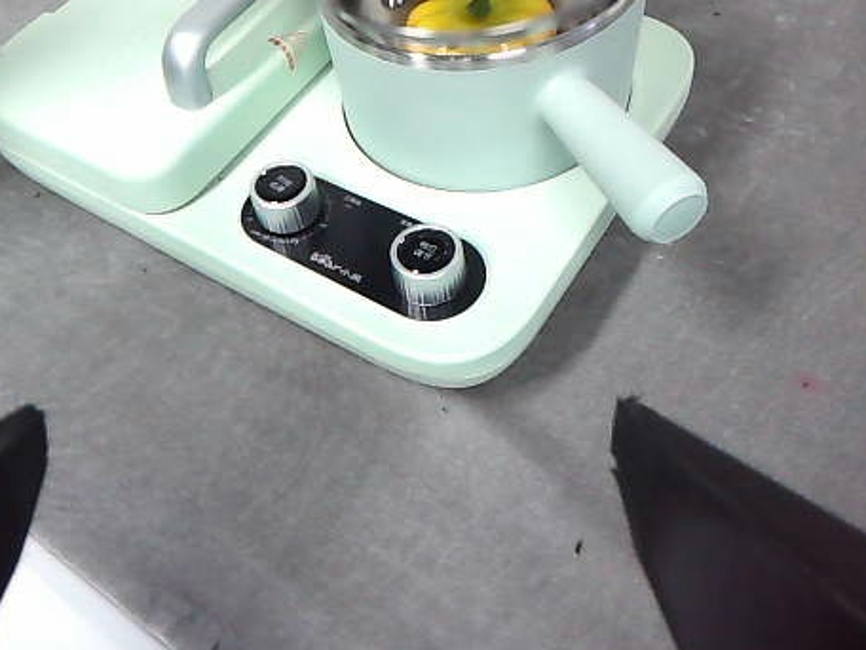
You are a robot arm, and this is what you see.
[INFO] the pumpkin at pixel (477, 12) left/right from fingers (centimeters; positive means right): 7.4
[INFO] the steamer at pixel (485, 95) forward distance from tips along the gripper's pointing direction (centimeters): 26.7
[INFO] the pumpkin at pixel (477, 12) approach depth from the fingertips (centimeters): 33.2
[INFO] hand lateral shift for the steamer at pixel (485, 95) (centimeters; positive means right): 6.9
